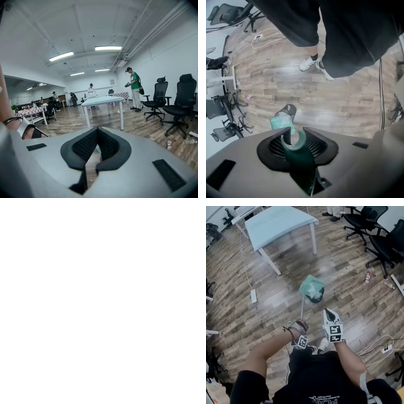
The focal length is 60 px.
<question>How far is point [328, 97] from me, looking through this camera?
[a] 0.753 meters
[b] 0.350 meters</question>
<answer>[a]</answer>
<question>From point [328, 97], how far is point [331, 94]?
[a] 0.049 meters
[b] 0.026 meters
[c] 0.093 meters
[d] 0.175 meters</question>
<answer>[a]</answer>
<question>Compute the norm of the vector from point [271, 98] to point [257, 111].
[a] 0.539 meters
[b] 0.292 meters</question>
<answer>[a]</answer>
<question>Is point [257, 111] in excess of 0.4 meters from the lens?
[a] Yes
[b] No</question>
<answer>[a]</answer>
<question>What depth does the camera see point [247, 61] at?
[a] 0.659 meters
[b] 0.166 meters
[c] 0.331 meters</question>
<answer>[a]</answer>
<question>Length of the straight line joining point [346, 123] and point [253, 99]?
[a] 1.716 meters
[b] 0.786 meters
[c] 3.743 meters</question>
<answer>[a]</answer>
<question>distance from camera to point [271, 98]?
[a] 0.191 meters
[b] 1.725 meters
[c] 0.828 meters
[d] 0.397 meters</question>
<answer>[c]</answer>
